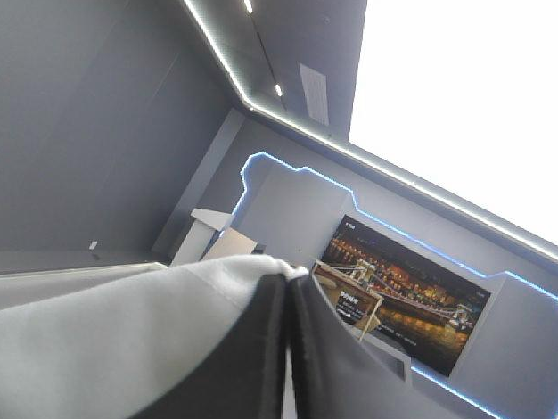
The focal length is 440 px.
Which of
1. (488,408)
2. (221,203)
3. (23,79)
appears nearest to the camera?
(23,79)

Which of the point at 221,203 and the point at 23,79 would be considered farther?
the point at 221,203

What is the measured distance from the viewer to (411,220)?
18.382 ft

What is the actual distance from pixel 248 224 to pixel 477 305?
2.992 meters

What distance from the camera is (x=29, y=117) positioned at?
3081 millimetres

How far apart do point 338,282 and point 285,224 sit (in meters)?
1.226

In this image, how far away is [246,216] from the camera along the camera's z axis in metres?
6.104

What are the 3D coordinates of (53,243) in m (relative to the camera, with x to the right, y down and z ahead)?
(-2.085, 0.315, 4.137)

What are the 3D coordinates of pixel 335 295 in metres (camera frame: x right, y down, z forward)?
(0.641, 0.973, 5.044)

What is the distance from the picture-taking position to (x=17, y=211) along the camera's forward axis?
11.355ft

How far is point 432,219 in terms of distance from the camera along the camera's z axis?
555.5 centimetres

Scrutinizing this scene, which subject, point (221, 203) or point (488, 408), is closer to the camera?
point (488, 408)

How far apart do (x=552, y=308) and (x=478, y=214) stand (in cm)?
128.7

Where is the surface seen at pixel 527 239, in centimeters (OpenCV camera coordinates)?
(277.5, 33.1, 498.5)

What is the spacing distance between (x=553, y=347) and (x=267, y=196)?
12.317ft

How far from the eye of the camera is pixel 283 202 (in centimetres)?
605.1

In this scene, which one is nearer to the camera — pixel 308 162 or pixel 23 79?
pixel 23 79

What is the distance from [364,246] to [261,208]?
4.879 ft

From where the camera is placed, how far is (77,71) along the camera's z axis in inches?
129.15

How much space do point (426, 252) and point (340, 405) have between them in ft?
18.668

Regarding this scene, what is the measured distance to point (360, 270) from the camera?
18.132ft

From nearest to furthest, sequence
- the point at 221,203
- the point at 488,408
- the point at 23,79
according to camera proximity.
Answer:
1. the point at 23,79
2. the point at 488,408
3. the point at 221,203

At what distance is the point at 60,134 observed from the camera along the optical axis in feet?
11.302
